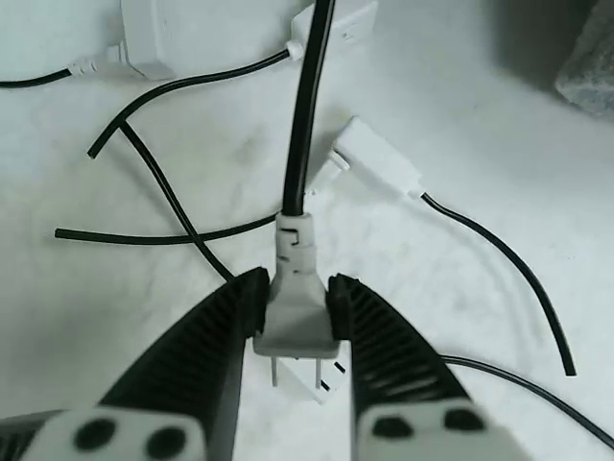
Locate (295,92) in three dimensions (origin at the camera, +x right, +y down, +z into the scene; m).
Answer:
(-0.004, -0.082, 0.271)

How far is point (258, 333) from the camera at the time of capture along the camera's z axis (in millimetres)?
126

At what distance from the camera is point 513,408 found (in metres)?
0.247

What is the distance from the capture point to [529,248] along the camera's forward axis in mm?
260

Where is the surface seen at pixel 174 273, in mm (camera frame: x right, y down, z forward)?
(-74, 28, 252)

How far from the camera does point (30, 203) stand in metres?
0.258

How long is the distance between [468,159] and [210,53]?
173mm

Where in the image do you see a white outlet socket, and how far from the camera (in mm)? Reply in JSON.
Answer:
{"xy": [328, 376], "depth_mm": 243}

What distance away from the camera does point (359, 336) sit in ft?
0.347

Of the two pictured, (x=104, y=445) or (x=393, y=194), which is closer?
(x=104, y=445)

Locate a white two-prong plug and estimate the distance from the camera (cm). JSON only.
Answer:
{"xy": [291, 307], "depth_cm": 12.5}

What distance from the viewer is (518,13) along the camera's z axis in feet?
0.926

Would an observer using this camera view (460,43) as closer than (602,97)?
No

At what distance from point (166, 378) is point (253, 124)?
0.203 metres

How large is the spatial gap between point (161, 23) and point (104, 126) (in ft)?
0.230

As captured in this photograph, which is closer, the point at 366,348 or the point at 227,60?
the point at 366,348

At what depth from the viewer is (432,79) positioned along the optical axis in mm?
274

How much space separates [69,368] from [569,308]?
288 mm

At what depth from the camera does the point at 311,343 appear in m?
0.127
